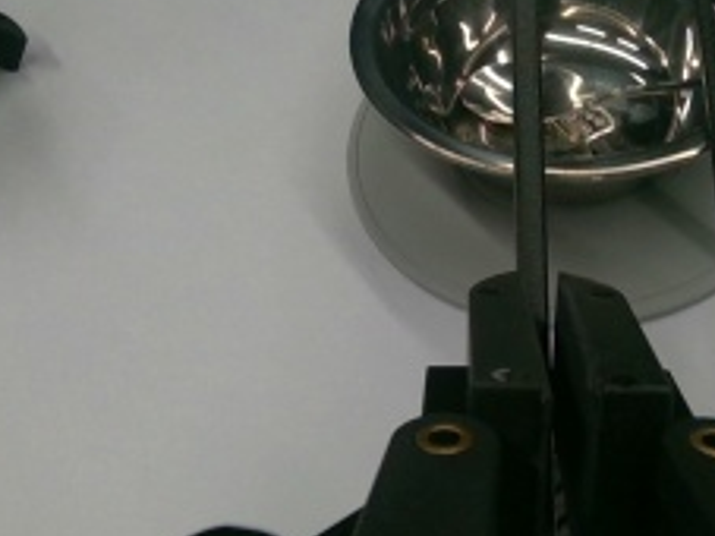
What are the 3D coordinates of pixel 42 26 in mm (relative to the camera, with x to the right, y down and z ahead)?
(-146, -114, 351)

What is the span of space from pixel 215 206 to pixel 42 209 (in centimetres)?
6.9

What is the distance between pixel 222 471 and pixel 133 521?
26 mm

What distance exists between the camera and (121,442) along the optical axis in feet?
0.707

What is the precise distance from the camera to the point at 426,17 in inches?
9.55

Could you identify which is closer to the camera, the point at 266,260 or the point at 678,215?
the point at 678,215

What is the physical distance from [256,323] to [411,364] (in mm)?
54

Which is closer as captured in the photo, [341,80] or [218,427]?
[218,427]

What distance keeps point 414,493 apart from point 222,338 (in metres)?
0.174

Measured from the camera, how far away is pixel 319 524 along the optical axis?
188mm

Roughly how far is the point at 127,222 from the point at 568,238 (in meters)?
0.159

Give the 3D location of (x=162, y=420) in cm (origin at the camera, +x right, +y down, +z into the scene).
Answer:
(-5.7, 4.6, 21.6)

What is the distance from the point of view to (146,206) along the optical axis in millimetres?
269

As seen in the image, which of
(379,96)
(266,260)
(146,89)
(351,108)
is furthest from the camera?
(146,89)

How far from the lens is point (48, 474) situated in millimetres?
215

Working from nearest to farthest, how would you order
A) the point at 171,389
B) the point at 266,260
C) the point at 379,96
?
1. the point at 379,96
2. the point at 171,389
3. the point at 266,260

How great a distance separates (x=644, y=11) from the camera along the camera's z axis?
0.239 metres

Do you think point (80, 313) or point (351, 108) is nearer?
point (80, 313)

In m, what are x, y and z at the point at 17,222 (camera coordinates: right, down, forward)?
(-0.124, -0.017, 0.278)

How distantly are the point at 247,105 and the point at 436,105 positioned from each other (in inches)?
3.46

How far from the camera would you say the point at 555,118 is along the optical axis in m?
0.236

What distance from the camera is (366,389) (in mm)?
207

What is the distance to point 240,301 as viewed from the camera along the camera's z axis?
23.5 cm
